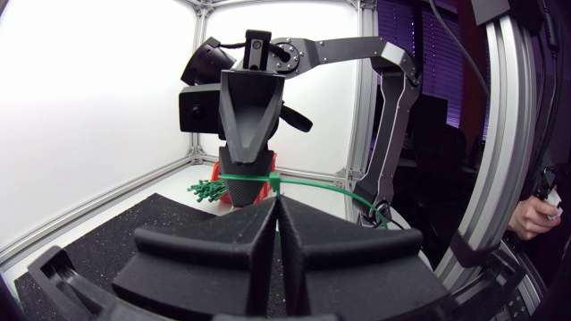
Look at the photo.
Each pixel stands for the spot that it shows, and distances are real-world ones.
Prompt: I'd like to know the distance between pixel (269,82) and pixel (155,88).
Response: 70.5cm

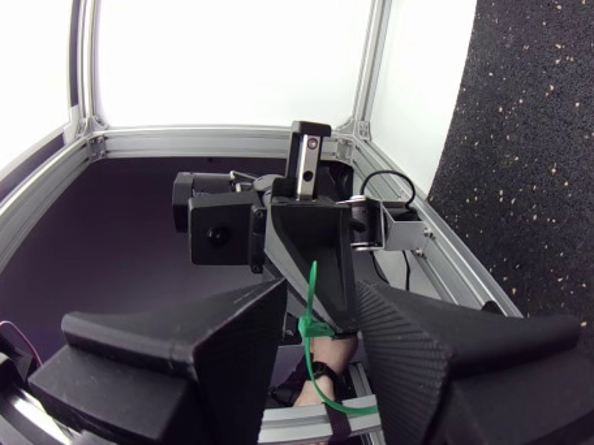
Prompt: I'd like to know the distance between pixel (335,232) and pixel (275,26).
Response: 64.5cm

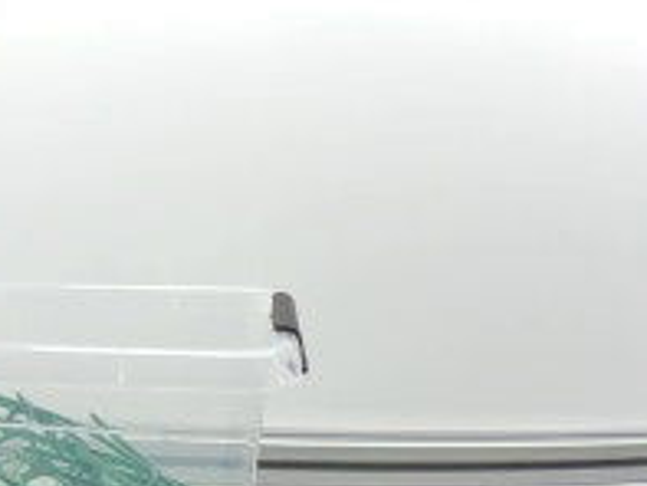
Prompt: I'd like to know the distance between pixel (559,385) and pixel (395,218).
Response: 21.7cm

